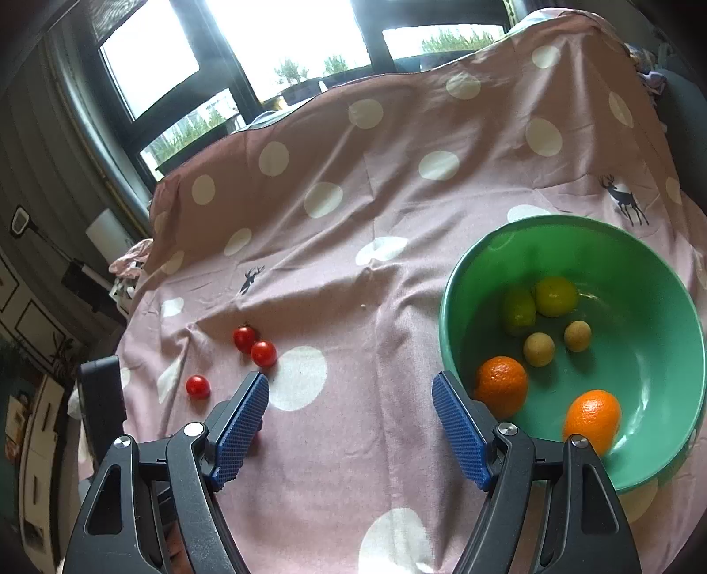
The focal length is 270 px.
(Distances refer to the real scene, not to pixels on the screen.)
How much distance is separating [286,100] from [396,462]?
1.32 meters

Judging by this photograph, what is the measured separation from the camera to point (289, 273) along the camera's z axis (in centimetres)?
34.0

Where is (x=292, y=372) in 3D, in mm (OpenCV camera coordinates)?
(-59, 69, 258)

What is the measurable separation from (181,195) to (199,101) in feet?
2.29

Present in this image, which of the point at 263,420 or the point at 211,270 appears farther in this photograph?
the point at 211,270

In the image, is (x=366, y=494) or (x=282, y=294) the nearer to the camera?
(x=366, y=494)

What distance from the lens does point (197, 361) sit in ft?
0.97

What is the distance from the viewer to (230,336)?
0.31 m

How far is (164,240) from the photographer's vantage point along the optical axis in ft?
1.75

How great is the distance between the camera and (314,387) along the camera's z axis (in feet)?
0.78

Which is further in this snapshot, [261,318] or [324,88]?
[324,88]

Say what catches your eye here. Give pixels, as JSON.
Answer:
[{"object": "green bowl", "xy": [663, 282]}]

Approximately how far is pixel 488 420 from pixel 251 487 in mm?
209

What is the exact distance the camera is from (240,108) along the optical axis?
33.27 inches

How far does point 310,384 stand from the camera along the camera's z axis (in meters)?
0.24

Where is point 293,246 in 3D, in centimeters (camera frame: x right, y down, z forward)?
(-9.1, -8.8, 40.8)

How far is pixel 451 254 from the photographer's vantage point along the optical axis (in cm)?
28.4

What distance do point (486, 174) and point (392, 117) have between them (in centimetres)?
20.1
